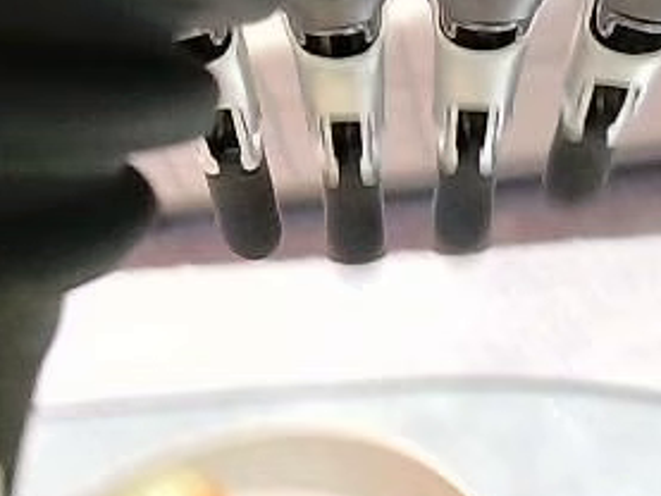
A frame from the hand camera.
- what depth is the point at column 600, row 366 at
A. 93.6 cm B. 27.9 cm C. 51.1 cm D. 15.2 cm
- A. 93.6 cm
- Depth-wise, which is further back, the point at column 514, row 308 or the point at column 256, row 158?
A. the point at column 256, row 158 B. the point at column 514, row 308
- B. the point at column 514, row 308
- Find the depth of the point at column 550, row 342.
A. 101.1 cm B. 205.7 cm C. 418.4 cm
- A. 101.1 cm
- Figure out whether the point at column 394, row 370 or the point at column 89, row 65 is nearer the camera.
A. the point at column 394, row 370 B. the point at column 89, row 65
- B. the point at column 89, row 65
